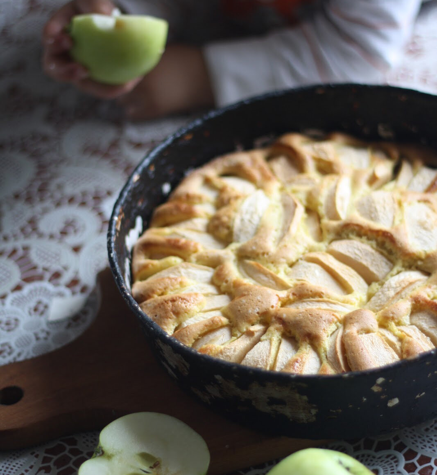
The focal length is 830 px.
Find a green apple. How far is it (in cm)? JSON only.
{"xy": [117, 45], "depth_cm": 58.7}
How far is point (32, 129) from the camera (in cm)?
72.5
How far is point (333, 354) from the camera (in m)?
0.472
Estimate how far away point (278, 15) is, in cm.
74.4
